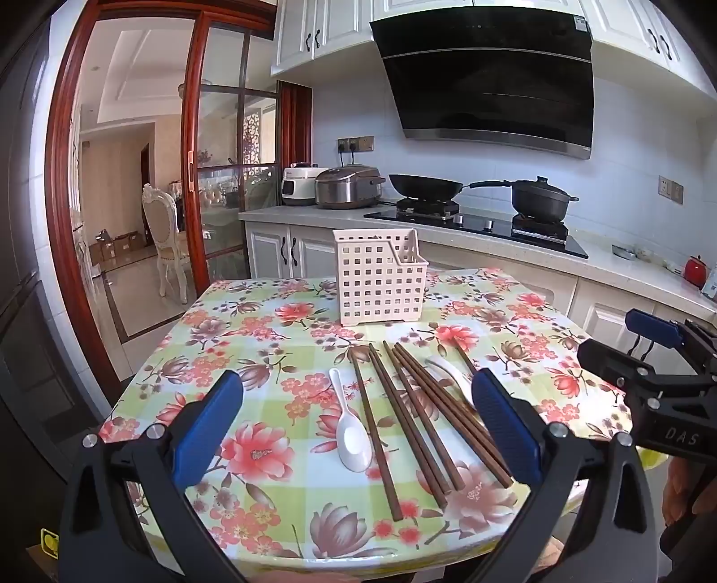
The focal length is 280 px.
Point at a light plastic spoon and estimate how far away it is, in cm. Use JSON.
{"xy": [352, 438], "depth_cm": 23.9}
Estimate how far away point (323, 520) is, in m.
0.172
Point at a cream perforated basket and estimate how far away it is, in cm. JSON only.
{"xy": [382, 268], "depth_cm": 42.8}
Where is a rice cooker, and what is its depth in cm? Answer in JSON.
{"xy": [300, 176], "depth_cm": 139.9}
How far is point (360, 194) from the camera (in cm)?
126.1
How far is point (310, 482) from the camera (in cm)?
20.7
